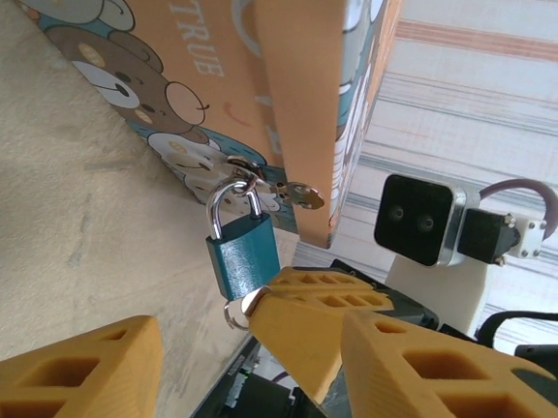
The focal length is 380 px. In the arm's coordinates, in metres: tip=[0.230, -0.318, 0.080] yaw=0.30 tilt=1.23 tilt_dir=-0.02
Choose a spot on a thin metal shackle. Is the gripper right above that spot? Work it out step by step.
Thin metal shackle: pixel (238, 184)
Spot straight below the gripper: (40, 256)
Error right in the picture ≈ 0.046 m
Error up in the picture ≈ 0.004 m
Picture right, in the arm's axes = (cos(yaw), sin(yaw)) = (cos(0.30), sin(0.30)) = (0.955, 0.296)
Picture up, in the arm's axes = (-sin(yaw), cos(yaw)) = (-0.296, 0.955)
Move = error right × picture right + error up × picture up = 0.046 × (0.955, 0.296) + 0.004 × (-0.296, 0.955) = (0.043, 0.017) m
Target = tip + move = (0.230, -0.318) + (0.043, 0.017) = (0.273, -0.301) m
Length of the move = √(0.043² + 0.017²) = 0.046 m
Lined up (within 0.02 m)? 0.046 ≥ 0.02, so no
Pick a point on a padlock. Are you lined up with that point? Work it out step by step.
Padlock: pixel (240, 246)
Spot straight below the gripper: (40, 256)
Error right in the picture ≈ 0.034 m
Error up in the picture ≈ -0.013 m (measured parallel to the ground, though from here the point appears above the landing spot)
Picture right, in the arm's axes = (cos(yaw), sin(yaw)) = (cos(0.30), sin(0.30)) = (0.955, 0.296)
Picture up, in the arm's axes = (-sin(yaw), cos(yaw)) = (-0.296, 0.955)
Move = error right × picture right + error up × picture up = 0.034 × (0.955, 0.296) + (-0.013) × (-0.296, 0.955) = (0.036, -0.002) m
Target = tip + move = (0.230, -0.318) + (0.036, -0.002) = (0.266, -0.320) m
Length of the move = √(0.036² + (-0.002)²) = 0.036 m
Lined up (within 0.02 m)? 0.036 ≥ 0.02, so no
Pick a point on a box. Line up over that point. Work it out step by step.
Box: pixel (223, 60)
Spot straight below the gripper: (40, 256)
Error right in the picture ≈ 0.024 m
Error up in the picture ≈ 0.057 m
Picture right, in the arm's axes = (cos(yaw), sin(yaw)) = (cos(0.30), sin(0.30)) = (0.955, 0.296)
Picture up, in the arm's axes = (-sin(yaw), cos(yaw)) = (-0.296, 0.955)
Move = error right × picture right + error up × picture up = 0.024 × (0.955, 0.296) + 0.057 × (-0.296, 0.955) = (0.006, 0.062) m
Target = tip + move = (0.230, -0.318) + (0.006, 0.062) = (0.236, -0.256) m
Length of the move = √(0.006² + 0.062²) = 0.062 m
Lined up before moving (within 0.02 m)? 0.062 ≥ 0.02, so no
